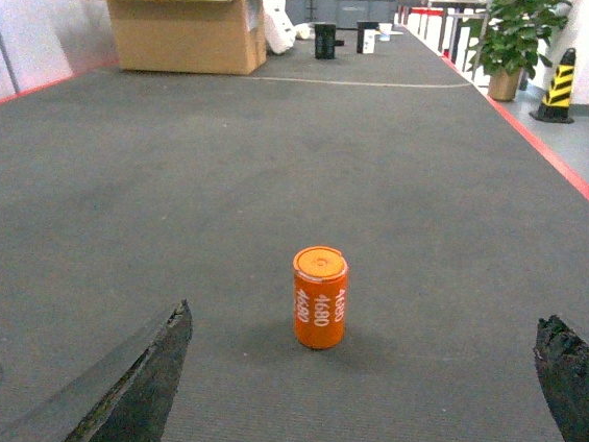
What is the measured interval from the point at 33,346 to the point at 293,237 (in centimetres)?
29.3

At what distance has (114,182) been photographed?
2.204 feet

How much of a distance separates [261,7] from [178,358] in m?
1.62

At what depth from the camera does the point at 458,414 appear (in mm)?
311

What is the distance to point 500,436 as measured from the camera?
0.29m

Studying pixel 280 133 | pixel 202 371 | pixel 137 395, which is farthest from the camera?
pixel 280 133

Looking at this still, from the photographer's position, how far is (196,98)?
1.14 meters

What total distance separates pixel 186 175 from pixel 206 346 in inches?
15.34

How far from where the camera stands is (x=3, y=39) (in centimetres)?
115.7

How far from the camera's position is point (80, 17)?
1458 mm

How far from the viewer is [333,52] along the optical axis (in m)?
1.71

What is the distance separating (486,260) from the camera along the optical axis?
48.3cm

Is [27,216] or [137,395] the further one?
[27,216]

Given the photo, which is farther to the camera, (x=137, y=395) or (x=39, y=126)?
(x=39, y=126)

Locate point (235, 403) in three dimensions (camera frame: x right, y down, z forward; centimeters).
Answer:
(-4.6, 14.2, 32.2)

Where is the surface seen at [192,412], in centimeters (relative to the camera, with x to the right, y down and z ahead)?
(-7.7, 14.5, 31.6)

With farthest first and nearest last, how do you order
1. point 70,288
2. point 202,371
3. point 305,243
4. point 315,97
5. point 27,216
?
point 315,97
point 27,216
point 305,243
point 70,288
point 202,371

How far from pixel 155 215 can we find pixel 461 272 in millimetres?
405

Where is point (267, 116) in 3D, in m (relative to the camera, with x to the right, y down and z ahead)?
(-0.065, -0.253, 0.998)

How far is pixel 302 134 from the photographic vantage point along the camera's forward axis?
2.904 feet

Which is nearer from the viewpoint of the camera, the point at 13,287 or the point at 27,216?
the point at 13,287

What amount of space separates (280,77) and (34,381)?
1.22 meters

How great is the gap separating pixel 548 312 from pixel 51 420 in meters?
0.45
